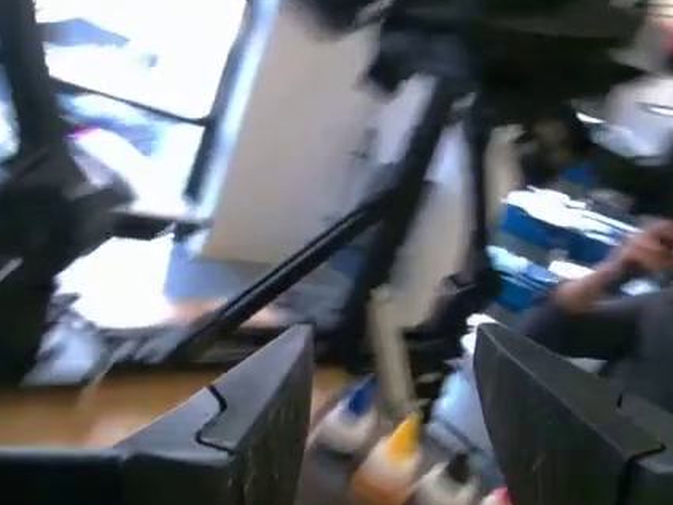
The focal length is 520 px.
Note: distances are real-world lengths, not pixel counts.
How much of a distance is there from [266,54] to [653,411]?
119.48 inches

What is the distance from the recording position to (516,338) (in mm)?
94

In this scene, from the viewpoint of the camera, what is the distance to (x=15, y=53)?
0.349m

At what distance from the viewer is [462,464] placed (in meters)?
0.307

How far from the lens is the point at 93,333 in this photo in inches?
18.16

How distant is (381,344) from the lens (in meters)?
0.604

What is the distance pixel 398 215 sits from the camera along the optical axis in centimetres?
59.1

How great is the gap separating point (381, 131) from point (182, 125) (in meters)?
1.223

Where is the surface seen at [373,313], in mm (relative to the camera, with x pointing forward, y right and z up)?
(617, 44, -72)

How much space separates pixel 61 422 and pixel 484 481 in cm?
30.2

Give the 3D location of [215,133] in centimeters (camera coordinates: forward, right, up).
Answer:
(302.8, -71.1, 70.2)

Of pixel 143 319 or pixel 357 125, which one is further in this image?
pixel 357 125

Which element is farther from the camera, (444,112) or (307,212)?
(307,212)

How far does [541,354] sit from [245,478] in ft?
0.173

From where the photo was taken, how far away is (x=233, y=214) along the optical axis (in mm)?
3126

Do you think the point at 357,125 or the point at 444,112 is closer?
the point at 444,112

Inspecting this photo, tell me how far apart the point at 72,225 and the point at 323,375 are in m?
0.341

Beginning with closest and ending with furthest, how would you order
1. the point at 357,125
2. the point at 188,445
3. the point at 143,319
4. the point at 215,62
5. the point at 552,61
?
the point at 188,445 < the point at 552,61 < the point at 143,319 < the point at 215,62 < the point at 357,125

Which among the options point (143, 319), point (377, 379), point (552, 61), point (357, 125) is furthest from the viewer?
point (357, 125)

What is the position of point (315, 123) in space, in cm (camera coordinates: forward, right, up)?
(310.2, -12.4, 77.4)

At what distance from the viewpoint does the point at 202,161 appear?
10.098 feet

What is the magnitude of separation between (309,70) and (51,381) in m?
2.840

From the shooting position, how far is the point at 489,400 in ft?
0.307
